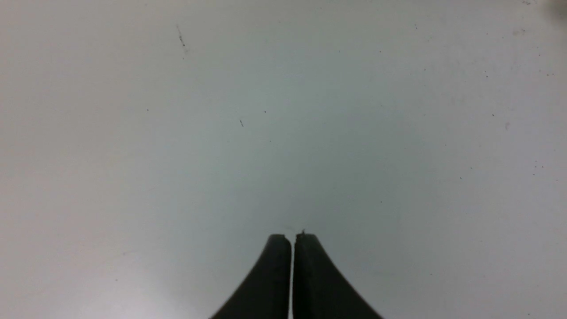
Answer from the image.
- distance camera to the spot at pixel (188, 228): 25.1 centimeters
- distance camera to the spot at pixel (431, 33): 31.0 centimeters
- distance camera to the spot at pixel (507, 130): 30.2 centimeters
- distance camera to the spot at pixel (221, 45): 28.2 centimeters
- distance camera to the spot at pixel (29, 227): 23.8 centimeters
- distance camera to the spot at pixel (169, 93): 26.9 centimeters
- the spot at pixel (537, 25) distance from lens: 32.7 centimeters
